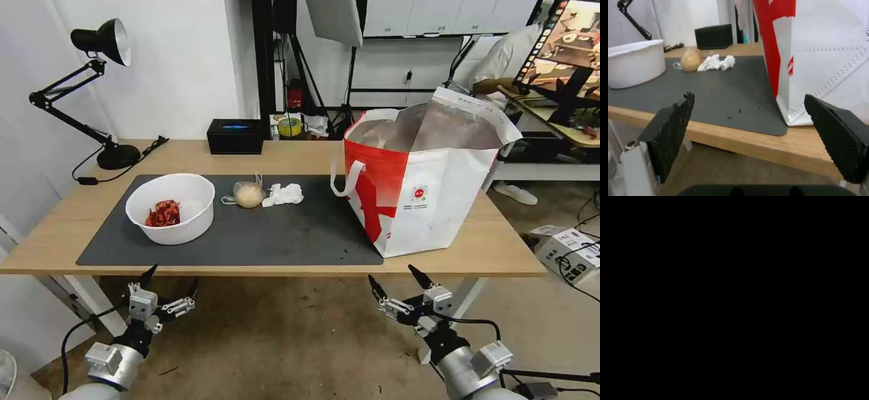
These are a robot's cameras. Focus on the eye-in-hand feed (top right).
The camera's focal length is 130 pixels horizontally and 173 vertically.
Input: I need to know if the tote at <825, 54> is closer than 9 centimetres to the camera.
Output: no
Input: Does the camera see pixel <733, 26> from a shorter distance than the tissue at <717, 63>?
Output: no
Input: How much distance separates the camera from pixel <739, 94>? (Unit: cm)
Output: 35.7 centimetres
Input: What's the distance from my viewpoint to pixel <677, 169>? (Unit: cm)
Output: 117.5 centimetres
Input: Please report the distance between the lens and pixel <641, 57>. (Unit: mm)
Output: 438 millimetres
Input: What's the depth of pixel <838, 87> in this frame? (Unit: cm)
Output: 19.1 centimetres
